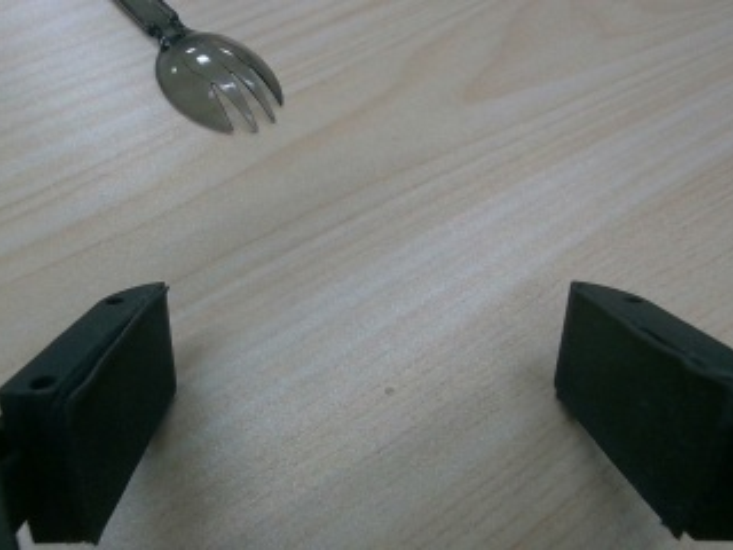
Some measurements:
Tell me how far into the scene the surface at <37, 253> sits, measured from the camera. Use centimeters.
Approximately 11.5 centimeters

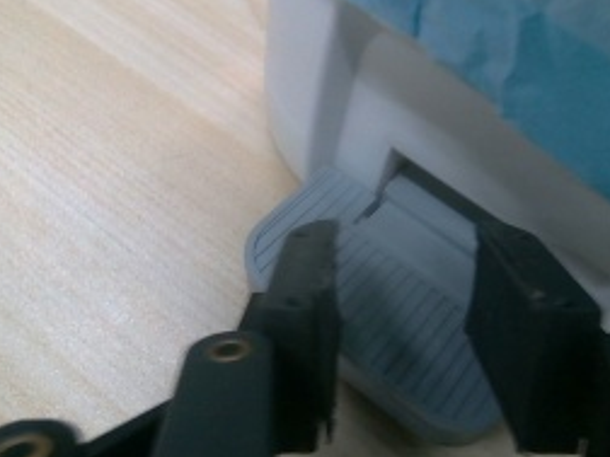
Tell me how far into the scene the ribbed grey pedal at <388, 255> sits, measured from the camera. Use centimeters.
Approximately 10.5 centimeters

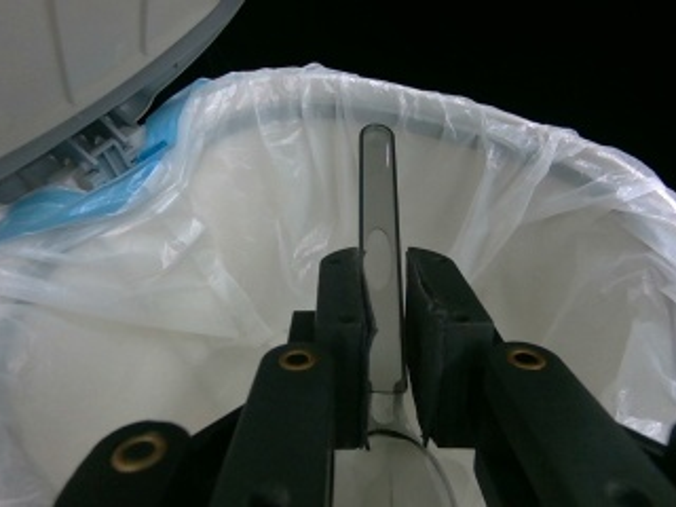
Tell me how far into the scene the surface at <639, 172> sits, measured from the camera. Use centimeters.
Approximately 14.7 centimeters

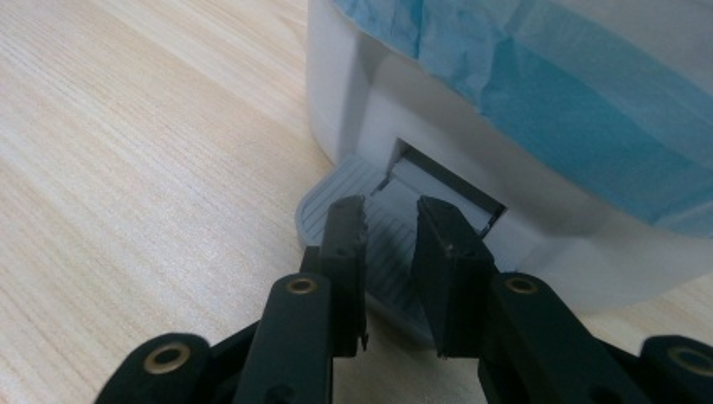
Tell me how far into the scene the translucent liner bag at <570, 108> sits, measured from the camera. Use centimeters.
Approximately 6.0 centimeters

